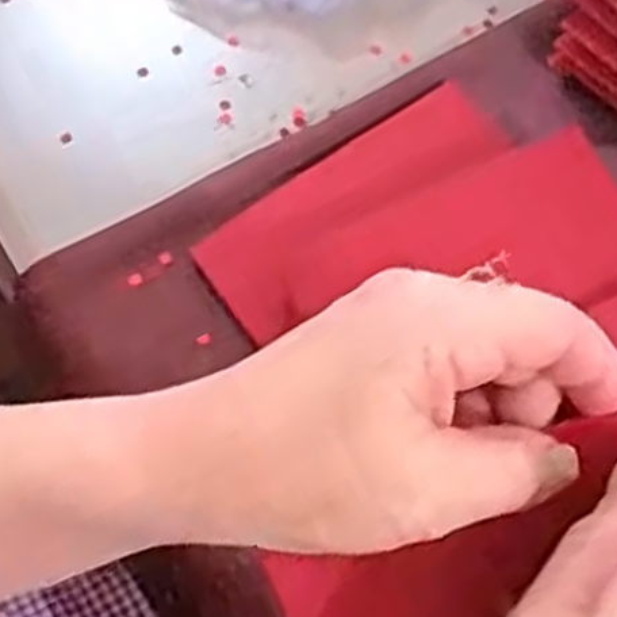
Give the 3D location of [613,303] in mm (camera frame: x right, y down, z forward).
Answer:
(117, -2, 395)

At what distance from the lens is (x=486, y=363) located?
26.4 cm

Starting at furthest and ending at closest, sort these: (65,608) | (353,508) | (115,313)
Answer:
(65,608), (115,313), (353,508)

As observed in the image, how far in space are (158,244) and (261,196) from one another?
0.046 m

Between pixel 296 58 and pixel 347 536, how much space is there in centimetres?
26.5

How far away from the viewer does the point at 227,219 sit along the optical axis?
0.419m

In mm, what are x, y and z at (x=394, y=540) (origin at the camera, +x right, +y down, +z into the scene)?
(21, 56, 259)

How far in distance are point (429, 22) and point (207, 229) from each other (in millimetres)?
149

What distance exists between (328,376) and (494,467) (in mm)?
48

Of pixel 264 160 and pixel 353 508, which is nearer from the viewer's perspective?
pixel 353 508

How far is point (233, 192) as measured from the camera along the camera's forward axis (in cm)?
42.3

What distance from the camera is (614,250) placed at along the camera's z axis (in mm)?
401

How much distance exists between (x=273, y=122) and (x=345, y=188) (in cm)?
4.7

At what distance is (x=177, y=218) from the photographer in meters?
0.418

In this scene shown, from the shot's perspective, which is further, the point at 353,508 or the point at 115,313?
the point at 115,313

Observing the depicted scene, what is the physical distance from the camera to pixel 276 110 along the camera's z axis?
1.472 feet

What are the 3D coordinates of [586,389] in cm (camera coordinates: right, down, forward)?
(7.4, 2.1, 28.0)

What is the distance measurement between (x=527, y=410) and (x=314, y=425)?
0.225ft

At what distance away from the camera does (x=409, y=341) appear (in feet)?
0.845

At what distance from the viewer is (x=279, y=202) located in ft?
1.384

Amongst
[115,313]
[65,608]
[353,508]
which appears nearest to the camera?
[353,508]

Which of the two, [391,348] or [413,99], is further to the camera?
[413,99]

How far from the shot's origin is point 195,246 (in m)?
0.415
